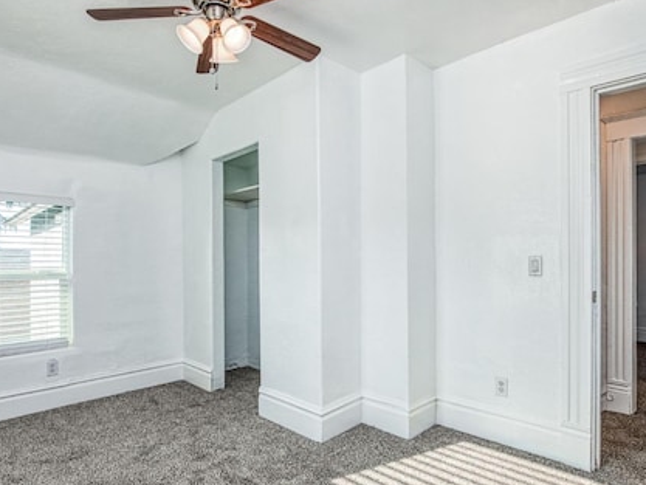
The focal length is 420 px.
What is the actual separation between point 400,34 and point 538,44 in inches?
31.7

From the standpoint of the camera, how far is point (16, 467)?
2.39 metres

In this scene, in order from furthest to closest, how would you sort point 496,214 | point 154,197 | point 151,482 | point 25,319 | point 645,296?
point 645,296
point 154,197
point 25,319
point 496,214
point 151,482

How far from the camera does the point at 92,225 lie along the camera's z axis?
3743 mm

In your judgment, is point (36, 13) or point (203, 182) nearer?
point (36, 13)

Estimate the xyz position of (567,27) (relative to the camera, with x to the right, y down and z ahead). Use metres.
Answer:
(1.37, -1.19, 2.42)

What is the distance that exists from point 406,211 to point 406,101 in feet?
2.35

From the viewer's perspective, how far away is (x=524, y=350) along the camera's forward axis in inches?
98.9

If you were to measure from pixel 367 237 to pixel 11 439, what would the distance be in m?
2.75

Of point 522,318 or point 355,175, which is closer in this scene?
point 522,318

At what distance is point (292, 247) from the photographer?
118 inches

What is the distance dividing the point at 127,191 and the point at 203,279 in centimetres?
106

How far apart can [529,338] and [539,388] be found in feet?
0.96

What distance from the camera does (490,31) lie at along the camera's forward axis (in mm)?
2547

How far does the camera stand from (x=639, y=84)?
223 cm

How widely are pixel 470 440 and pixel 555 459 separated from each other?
483 mm

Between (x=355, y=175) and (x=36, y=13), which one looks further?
(x=355, y=175)

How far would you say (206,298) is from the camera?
3.90 metres

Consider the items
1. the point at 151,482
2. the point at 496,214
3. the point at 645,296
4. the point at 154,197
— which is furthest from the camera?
the point at 645,296

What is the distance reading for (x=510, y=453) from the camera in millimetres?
2429

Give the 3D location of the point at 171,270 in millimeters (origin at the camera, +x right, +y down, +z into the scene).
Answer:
(-1487, 285, 4185)

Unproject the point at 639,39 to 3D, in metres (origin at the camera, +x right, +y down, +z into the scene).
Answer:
(1.60, -1.02, 2.18)

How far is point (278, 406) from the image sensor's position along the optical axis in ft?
9.74
